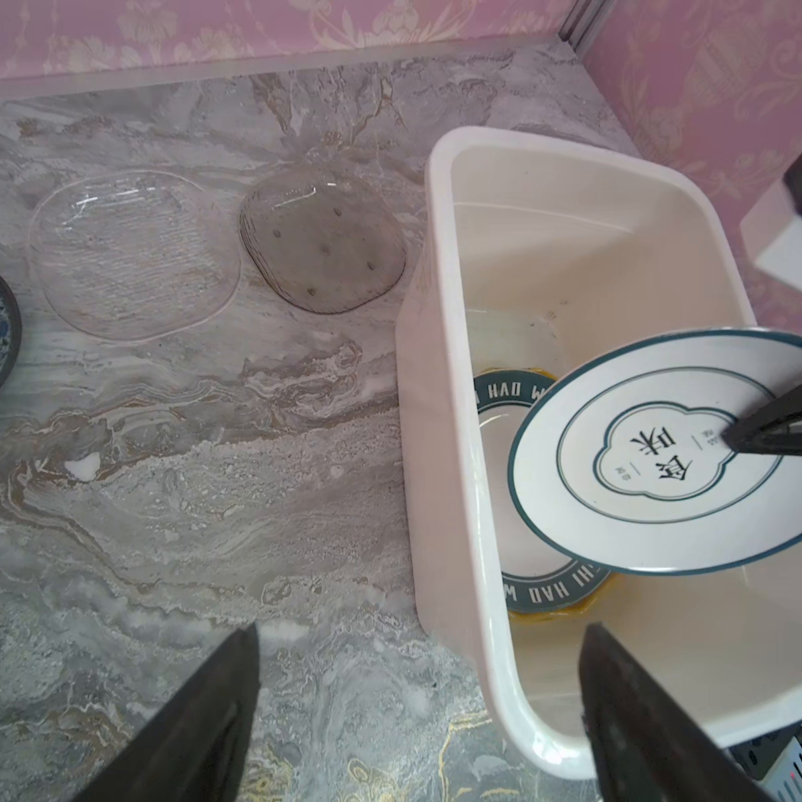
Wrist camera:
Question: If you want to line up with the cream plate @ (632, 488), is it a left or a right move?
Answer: Right

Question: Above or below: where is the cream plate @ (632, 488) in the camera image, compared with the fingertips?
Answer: Above

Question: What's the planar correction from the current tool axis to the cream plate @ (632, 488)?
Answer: Right: 4.9 inches / down: 3.1 inches

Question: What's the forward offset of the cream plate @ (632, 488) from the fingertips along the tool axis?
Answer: 5.9 inches

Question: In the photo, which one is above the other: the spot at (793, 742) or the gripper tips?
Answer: The gripper tips

